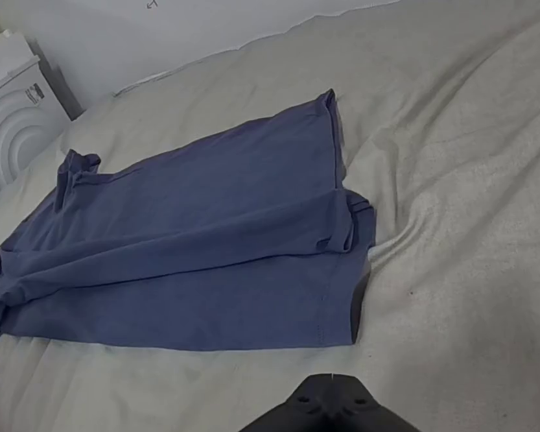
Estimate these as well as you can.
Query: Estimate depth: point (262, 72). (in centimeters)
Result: Approximately 67.4cm.
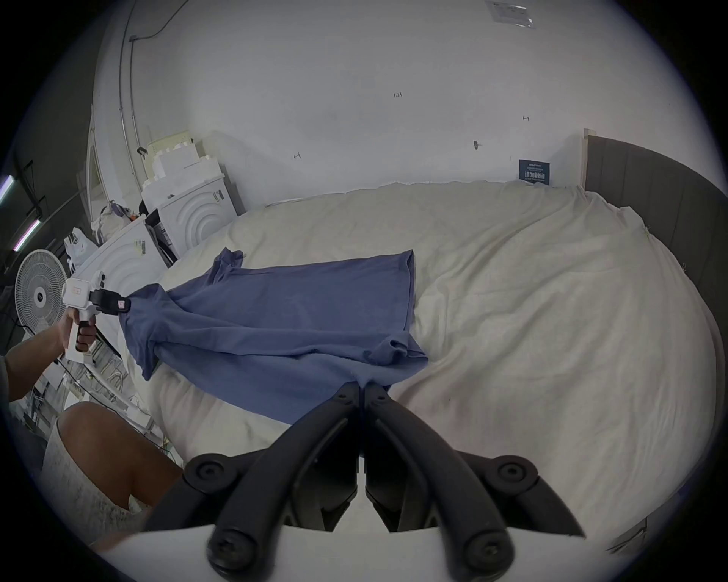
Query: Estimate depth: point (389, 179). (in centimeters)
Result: Approximately 102.6cm.
